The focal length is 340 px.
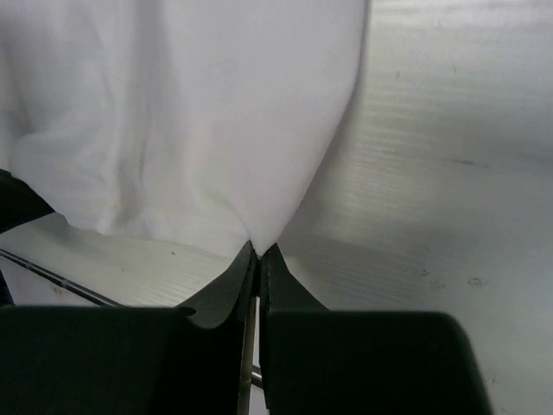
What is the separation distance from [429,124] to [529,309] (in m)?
0.084

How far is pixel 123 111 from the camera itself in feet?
0.602

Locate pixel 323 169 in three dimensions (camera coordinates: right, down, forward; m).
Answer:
(0.021, -0.019, 0.151)

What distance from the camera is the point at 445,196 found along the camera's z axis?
132 mm

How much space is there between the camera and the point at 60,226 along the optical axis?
26.8 cm

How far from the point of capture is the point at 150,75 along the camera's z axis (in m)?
0.171

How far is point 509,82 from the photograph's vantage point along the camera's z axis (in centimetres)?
11.1

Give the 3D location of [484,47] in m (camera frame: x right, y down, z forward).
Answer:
(0.068, -0.055, 0.110)

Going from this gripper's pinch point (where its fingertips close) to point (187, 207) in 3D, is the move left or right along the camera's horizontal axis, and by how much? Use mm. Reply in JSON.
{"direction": "left", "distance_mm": 45}

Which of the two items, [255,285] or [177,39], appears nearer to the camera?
[255,285]

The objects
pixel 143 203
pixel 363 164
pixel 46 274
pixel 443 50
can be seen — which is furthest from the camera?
pixel 46 274

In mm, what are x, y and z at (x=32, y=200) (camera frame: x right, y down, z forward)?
(-161, -8, 220)

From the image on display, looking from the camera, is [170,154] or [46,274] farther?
[46,274]

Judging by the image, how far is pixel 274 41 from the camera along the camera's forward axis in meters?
0.138

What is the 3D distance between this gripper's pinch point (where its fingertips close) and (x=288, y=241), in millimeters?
27

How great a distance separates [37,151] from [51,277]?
0.446 ft

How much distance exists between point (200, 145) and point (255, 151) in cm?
3.2

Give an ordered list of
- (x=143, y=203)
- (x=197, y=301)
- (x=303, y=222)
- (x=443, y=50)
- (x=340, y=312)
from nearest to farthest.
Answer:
(x=340, y=312) < (x=197, y=301) < (x=443, y=50) < (x=303, y=222) < (x=143, y=203)

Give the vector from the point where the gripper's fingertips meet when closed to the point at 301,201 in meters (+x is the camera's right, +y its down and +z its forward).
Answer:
(0.018, -0.022, 0.013)

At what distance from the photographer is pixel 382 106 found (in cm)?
13.1

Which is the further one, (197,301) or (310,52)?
(310,52)

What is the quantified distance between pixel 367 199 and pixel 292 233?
0.043m

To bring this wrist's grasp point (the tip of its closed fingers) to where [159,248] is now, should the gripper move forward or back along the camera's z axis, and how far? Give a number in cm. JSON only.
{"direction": "forward", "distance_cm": 7.3}

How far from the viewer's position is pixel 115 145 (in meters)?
0.193

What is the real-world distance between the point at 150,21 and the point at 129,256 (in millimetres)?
154

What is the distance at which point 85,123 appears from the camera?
0.670ft

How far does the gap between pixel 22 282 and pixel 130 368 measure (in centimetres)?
38.6
